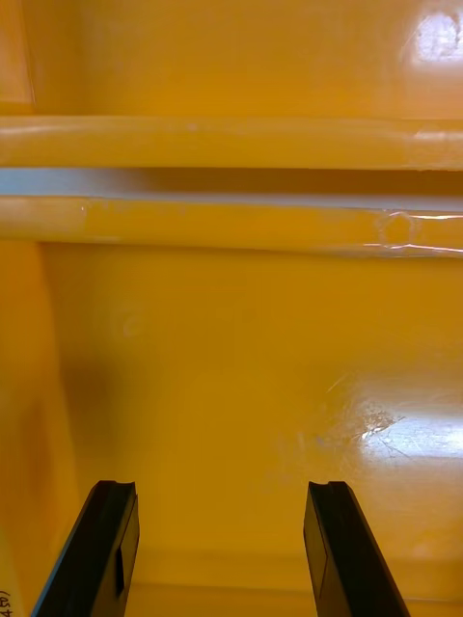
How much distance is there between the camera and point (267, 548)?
266mm

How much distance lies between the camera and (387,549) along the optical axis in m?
0.26

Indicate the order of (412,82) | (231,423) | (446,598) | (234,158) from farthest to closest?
(446,598)
(231,423)
(412,82)
(234,158)

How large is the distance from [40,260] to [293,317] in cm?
13.5

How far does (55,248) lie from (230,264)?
3.55 inches

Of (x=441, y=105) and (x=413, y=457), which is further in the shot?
(x=413, y=457)

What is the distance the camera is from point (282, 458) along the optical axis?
238mm

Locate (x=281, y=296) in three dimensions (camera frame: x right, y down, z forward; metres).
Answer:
(0.030, -0.006, 0.201)

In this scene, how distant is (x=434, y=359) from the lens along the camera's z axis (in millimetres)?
211

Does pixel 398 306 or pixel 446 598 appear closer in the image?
pixel 398 306

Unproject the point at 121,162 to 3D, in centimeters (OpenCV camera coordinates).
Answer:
(-3.2, -4.6, 11.9)

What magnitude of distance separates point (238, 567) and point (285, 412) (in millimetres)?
137

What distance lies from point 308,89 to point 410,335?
0.14 meters

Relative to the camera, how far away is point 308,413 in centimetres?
22.6

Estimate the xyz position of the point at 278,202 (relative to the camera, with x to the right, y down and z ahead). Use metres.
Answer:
(0.026, -0.050, 0.180)

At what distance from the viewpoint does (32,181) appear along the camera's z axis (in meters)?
0.18

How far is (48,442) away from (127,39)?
0.684ft

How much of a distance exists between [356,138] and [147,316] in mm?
135

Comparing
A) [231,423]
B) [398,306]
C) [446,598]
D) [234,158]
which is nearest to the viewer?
[234,158]

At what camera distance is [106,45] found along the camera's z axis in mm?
163

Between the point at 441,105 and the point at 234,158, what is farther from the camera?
the point at 441,105

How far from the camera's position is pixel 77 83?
168mm

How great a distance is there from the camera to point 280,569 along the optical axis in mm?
273
